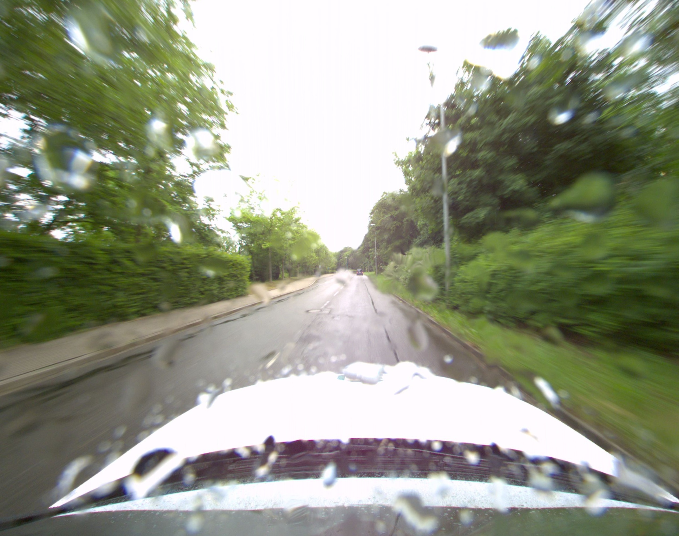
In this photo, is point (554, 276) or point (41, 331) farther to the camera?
point (41, 331)

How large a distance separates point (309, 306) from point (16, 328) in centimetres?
772

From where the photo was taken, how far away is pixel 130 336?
714cm

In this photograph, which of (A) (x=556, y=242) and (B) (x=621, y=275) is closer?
(B) (x=621, y=275)

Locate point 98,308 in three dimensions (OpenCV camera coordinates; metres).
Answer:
(-6.61, 1.11, 8.20)

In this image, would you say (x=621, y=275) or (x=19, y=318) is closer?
(x=621, y=275)

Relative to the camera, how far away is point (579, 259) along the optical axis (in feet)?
12.9

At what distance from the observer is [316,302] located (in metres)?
13.3

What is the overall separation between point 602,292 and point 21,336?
34.9ft

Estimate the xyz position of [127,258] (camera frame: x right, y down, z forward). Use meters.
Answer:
(-6.31, -0.29, 8.83)

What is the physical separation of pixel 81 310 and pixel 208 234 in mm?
20555

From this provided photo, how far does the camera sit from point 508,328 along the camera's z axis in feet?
17.7

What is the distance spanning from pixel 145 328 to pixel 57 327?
1.68 metres

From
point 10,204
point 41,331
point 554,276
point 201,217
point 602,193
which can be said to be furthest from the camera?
point 201,217

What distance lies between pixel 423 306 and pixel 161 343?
7664 mm

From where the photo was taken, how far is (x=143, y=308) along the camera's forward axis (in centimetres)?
984

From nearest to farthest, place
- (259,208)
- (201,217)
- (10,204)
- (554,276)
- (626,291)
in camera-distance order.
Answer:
(626,291) < (554,276) < (10,204) < (201,217) < (259,208)

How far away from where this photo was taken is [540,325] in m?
4.69

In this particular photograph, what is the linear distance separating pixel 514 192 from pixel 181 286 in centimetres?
1340

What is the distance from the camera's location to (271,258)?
32375 mm

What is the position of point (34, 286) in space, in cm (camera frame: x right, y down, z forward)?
(-654, 39, 649)

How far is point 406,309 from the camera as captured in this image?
415 inches

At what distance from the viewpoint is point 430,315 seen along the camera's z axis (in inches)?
332
